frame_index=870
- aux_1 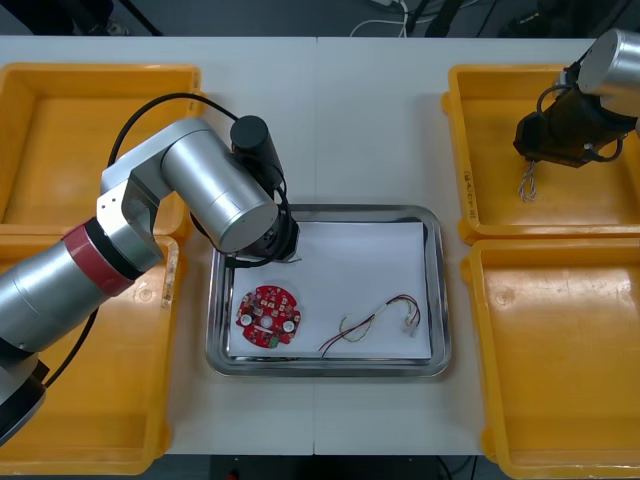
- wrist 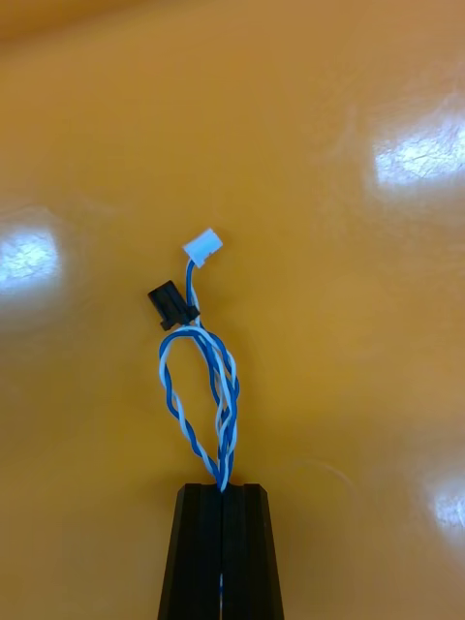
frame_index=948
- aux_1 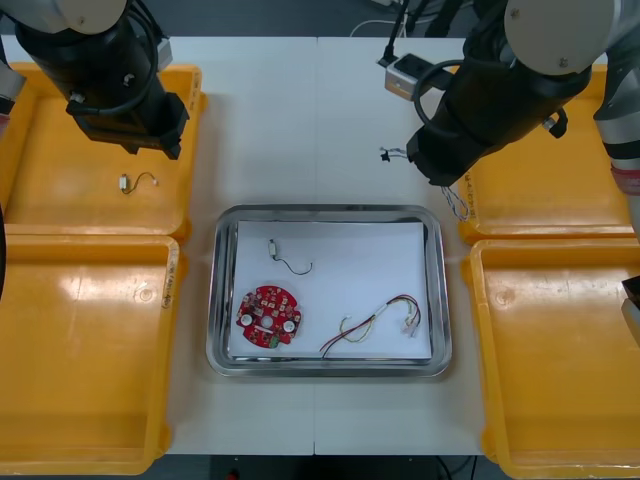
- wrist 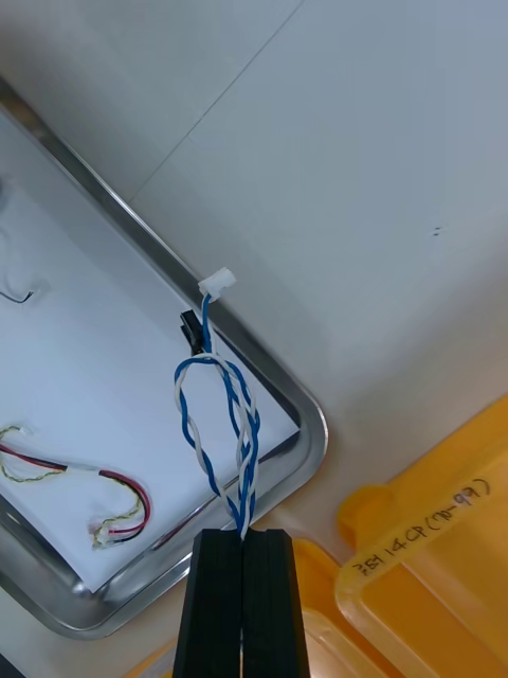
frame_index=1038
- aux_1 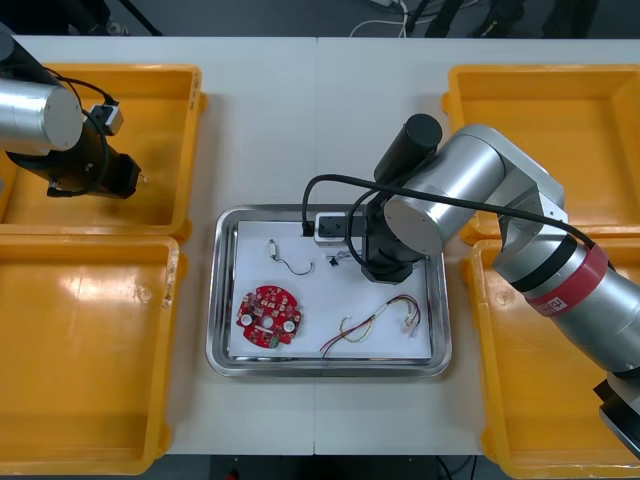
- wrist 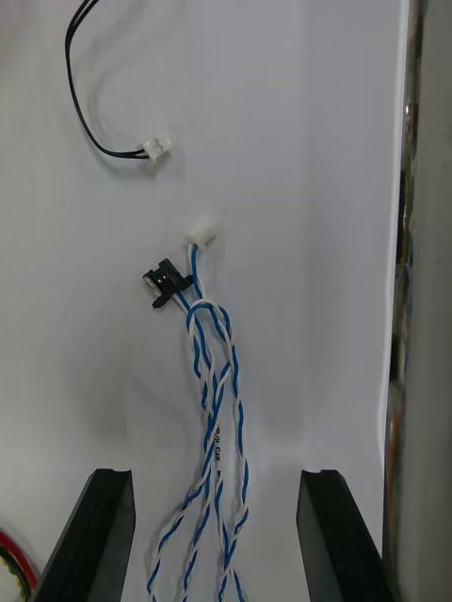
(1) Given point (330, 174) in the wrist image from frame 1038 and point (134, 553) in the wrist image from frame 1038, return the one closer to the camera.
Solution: point (330, 174) in the wrist image from frame 1038
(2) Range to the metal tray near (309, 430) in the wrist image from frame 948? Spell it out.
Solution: ten inches
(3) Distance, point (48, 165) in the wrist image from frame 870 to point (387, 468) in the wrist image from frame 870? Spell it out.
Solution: five inches
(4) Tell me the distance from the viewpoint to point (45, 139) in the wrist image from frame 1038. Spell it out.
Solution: four inches
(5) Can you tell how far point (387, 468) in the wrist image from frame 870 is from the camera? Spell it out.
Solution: four inches
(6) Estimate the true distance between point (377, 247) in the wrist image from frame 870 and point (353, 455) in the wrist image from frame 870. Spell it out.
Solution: two inches
